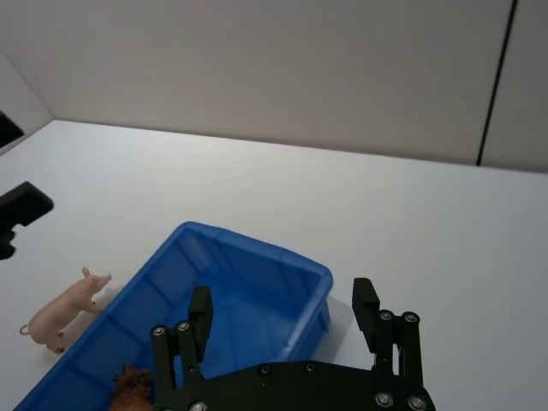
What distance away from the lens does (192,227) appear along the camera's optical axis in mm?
363

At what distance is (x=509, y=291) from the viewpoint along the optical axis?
0.31 meters

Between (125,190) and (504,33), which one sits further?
(125,190)

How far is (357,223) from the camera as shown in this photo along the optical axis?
0.41 m

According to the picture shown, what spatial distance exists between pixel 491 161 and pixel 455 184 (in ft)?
0.18

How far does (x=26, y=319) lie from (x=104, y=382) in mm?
198

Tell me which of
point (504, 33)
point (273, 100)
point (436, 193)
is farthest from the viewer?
point (273, 100)

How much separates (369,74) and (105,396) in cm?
45.0

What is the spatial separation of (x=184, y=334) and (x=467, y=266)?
0.30 metres

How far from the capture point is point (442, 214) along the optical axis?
383 mm

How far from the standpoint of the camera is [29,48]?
0.72 metres

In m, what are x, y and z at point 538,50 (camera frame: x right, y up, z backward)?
(0.248, 0.144, -0.311)

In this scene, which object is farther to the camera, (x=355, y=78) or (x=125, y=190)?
(x=125, y=190)

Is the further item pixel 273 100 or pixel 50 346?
pixel 273 100

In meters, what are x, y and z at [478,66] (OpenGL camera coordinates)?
(0.213, 0.144, -0.344)

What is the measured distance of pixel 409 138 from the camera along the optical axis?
44.3cm

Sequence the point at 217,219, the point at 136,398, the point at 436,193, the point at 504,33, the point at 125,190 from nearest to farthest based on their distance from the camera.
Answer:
the point at 136,398
the point at 504,33
the point at 436,193
the point at 217,219
the point at 125,190

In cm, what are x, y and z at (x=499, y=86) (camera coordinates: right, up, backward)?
(23.7, 12.5, -34.7)

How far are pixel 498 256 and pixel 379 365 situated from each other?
0.887 ft

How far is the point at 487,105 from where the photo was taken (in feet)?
1.20

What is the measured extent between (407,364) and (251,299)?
0.25 m

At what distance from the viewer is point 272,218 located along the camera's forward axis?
17.57 inches

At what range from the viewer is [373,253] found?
371 mm
